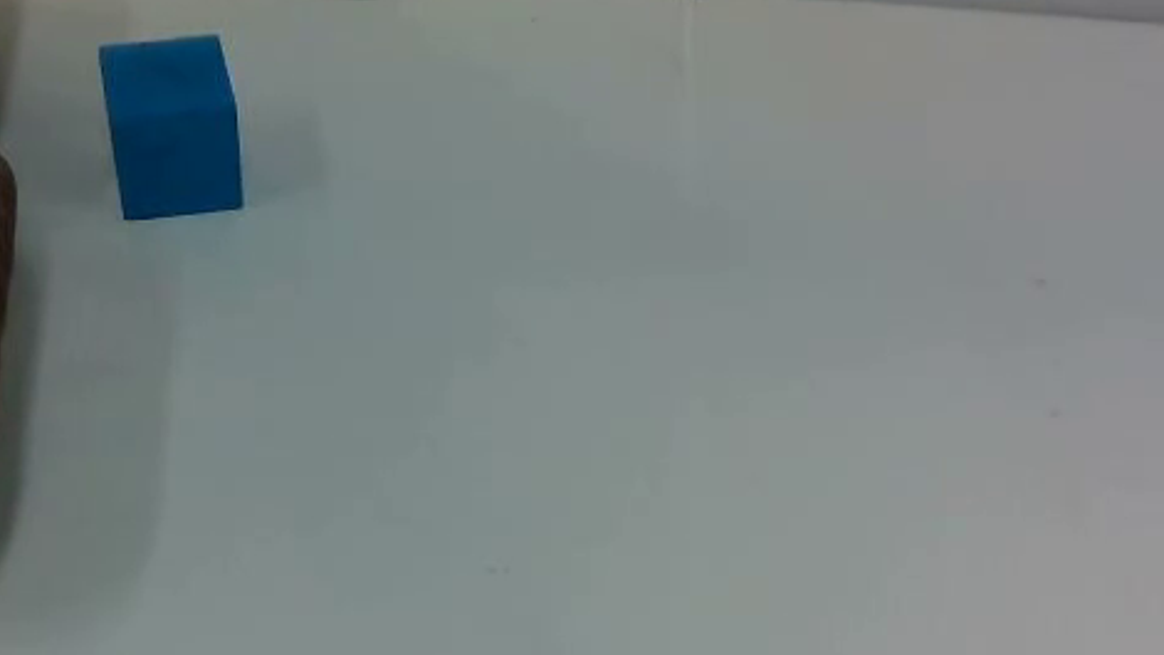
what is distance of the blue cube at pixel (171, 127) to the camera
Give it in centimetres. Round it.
Somewhere near 58 centimetres.
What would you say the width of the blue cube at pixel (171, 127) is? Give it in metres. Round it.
That'd be about 0.05 metres.
